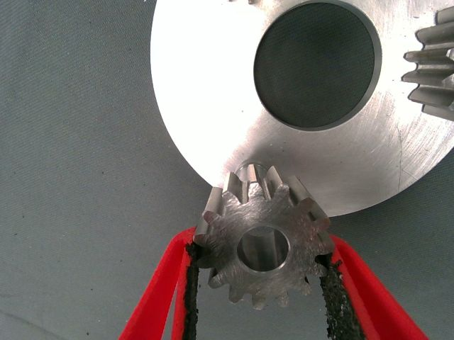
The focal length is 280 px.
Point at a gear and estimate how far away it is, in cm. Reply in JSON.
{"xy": [267, 216], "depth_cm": 7.7}
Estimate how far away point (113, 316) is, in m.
0.18
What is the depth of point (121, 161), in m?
0.14
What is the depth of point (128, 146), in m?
0.13
